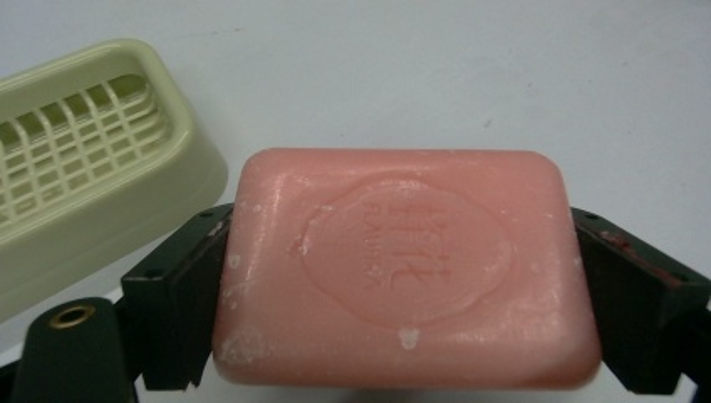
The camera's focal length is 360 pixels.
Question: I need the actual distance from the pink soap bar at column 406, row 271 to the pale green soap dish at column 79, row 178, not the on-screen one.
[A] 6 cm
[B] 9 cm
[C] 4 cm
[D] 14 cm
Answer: [D] 14 cm

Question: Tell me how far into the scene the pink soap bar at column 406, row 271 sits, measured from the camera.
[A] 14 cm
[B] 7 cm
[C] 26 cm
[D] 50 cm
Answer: [B] 7 cm

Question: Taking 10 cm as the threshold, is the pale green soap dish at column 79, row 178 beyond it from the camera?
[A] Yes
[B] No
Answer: [A] Yes

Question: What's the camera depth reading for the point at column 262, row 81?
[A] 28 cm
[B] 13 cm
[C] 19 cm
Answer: [C] 19 cm

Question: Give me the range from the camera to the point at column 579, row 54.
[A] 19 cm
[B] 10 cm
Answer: [A] 19 cm

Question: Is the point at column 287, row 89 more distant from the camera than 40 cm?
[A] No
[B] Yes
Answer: [A] No

